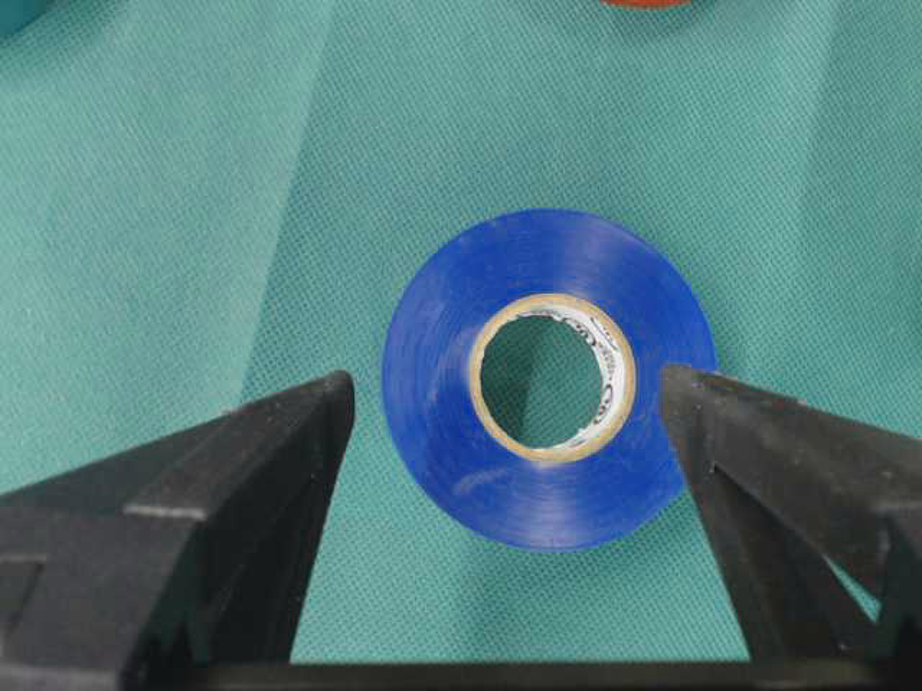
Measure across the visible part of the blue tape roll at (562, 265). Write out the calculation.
Real size ≈ 7.4 cm
Edge pixels: (498, 540), (589, 215)
Size in the image = √((589 - 498)² + (540 - 215)²) = 337 px
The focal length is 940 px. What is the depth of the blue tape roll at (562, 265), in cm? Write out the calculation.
Distance = focal length · real size / size in the image = 940 · 7.4 / 337 = 20.6 cm
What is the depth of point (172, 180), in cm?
21.7
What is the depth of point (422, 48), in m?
0.226
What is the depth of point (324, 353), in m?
0.218
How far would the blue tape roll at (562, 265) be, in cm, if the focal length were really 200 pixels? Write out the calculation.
Distance = focal length · real size / size in the image = 200 · 7.4 / 337 = 4.4 cm
